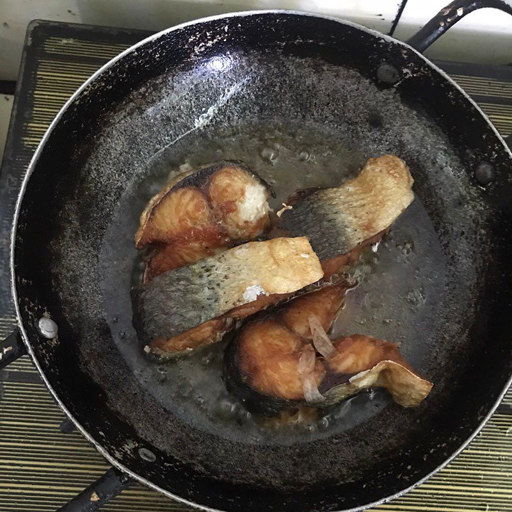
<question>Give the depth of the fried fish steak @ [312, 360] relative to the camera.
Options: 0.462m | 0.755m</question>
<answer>0.462m</answer>
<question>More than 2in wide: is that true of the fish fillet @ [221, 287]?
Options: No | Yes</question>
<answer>No</answer>
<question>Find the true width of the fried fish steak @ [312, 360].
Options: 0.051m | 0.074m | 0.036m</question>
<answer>0.074m</answer>
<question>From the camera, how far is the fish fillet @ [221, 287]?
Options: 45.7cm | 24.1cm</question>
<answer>45.7cm</answer>
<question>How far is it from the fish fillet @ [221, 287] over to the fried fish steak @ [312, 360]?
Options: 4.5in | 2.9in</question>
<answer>2.9in</answer>
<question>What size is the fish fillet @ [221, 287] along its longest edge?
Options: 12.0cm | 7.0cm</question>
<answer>12.0cm</answer>
